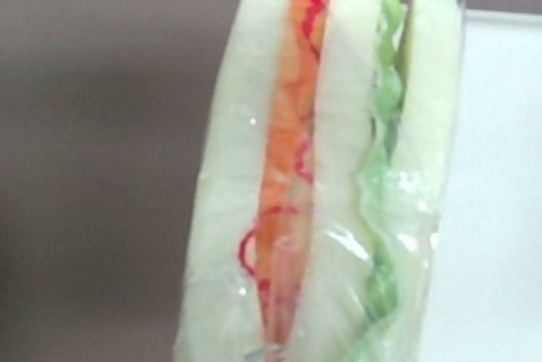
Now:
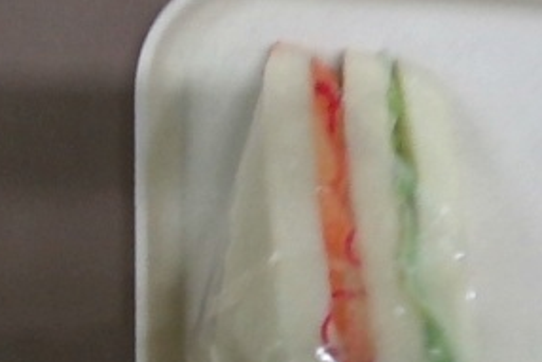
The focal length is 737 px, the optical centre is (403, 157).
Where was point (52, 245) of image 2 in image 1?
hidden
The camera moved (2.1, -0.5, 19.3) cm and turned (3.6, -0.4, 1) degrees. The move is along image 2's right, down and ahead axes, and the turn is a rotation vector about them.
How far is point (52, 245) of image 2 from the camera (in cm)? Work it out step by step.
Match in image 1: hidden, so can't triangulate
Estimated depth ≈ 20.7 cm
